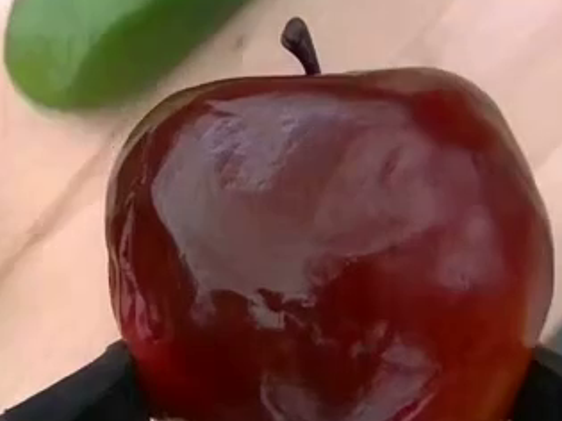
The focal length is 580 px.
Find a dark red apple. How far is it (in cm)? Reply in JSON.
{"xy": [329, 297], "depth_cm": 8.2}
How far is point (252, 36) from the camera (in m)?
0.160
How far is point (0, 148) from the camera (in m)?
0.169
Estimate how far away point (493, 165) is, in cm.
8.8
